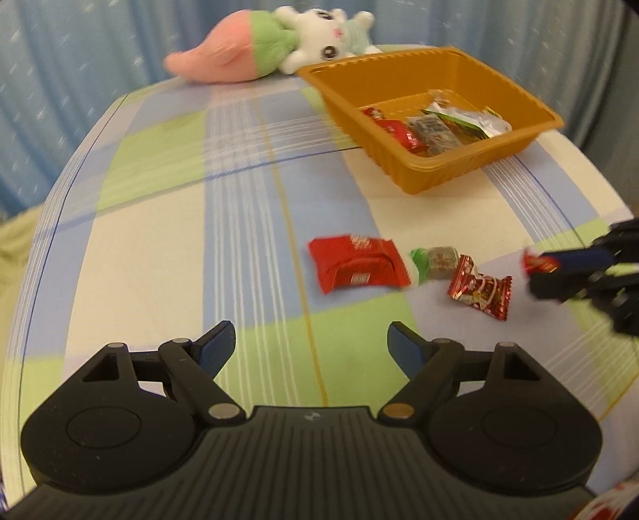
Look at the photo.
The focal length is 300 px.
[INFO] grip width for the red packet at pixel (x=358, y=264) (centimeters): 3.5
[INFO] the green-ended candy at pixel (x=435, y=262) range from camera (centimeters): 20.5
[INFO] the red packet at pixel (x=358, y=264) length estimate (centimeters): 6.6
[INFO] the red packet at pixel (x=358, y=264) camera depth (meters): 0.200
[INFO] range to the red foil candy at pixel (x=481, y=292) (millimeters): 186
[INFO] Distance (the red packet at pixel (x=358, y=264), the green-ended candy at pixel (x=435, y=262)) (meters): 0.060
